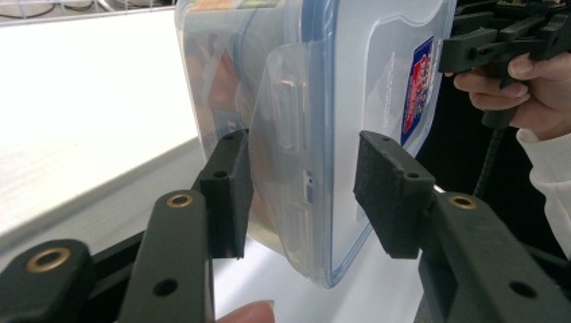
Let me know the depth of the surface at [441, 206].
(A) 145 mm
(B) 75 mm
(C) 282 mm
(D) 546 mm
B
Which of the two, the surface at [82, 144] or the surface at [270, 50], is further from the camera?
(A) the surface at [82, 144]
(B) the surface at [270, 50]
A
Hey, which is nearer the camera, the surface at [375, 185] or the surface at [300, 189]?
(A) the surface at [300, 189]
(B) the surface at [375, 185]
B
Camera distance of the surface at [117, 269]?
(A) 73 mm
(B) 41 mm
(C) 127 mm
A
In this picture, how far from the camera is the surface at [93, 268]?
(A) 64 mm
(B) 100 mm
A
